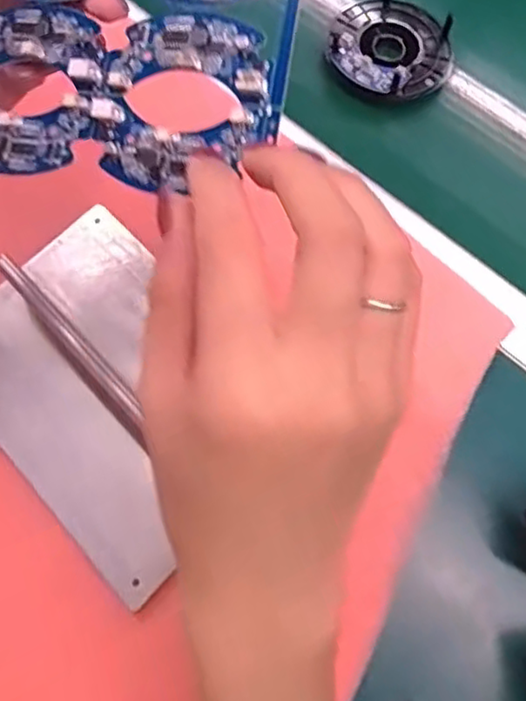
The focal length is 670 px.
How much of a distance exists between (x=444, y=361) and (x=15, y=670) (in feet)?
0.961

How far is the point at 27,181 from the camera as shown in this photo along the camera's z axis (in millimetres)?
434

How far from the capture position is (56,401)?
1.439 feet

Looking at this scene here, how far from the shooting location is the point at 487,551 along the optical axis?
0.438m

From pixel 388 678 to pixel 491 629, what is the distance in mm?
65

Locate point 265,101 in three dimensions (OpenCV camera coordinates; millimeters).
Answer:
(1, -86, 214)

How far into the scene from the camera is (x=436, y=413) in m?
0.424

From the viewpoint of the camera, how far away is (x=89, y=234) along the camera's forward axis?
17.84 inches

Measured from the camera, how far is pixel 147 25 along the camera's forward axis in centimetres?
22.3

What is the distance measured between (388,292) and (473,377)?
0.886 ft

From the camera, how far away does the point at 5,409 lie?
44.0 centimetres

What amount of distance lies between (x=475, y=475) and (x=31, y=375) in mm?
279

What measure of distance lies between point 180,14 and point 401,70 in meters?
0.302

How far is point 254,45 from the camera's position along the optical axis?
0.214 metres

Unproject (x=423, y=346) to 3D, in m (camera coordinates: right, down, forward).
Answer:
(0.099, -0.009, 0.419)

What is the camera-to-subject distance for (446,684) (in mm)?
424

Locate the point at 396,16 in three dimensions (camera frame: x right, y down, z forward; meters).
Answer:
(0.115, -0.284, 0.510)
